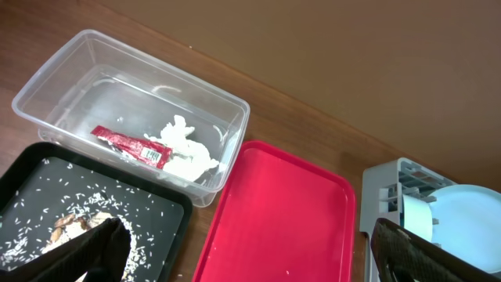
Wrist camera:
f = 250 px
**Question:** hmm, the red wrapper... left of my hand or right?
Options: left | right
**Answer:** left

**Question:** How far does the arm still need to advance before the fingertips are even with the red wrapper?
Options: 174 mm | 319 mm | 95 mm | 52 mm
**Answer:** 319 mm

